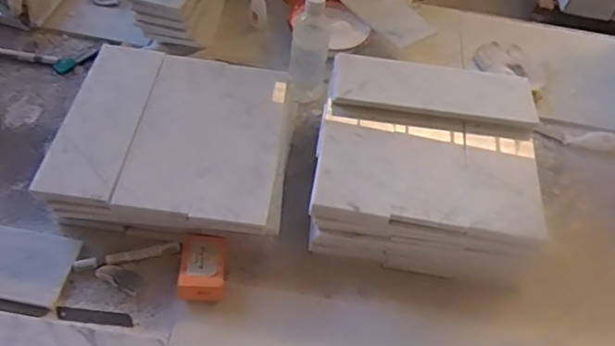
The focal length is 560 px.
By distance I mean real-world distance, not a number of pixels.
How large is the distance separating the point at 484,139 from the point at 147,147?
1.589 feet

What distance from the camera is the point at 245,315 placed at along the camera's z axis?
0.748 meters

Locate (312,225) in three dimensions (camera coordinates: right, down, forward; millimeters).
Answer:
(7, 71, 752)

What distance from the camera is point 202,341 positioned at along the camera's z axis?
717mm

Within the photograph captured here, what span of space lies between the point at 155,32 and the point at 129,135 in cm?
30.8

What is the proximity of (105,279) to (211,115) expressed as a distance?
283 millimetres

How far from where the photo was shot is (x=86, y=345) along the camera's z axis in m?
0.697

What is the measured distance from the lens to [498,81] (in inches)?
33.65

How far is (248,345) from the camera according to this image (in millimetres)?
721

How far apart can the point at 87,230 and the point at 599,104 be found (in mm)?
947

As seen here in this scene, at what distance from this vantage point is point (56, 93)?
980mm

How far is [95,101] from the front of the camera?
821mm

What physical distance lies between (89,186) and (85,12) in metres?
0.493

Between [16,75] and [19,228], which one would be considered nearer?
[19,228]

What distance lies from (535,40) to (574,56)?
0.088 meters

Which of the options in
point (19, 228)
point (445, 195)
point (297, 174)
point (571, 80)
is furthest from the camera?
point (571, 80)

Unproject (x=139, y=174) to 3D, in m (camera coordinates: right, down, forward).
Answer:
(-0.229, 0.002, 0.756)

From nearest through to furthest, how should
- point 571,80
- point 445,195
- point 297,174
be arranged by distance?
point 445,195
point 297,174
point 571,80

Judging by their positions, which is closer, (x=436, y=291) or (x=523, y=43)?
(x=436, y=291)

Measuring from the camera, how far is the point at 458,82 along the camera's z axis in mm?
851

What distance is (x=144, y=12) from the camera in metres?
1.003

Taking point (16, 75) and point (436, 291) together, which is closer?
point (436, 291)

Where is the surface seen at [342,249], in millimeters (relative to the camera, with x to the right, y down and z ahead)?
(49, 108, 789)
